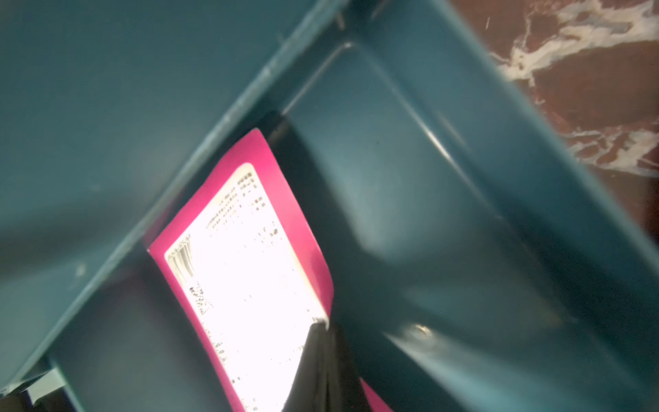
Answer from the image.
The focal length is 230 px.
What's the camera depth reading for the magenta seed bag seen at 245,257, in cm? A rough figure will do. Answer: roughly 11 centimeters
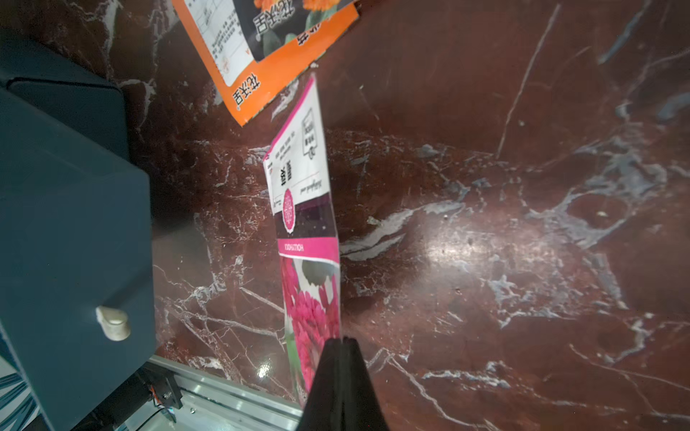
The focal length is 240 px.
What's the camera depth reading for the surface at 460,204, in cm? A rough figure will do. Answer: roughly 14 centimeters
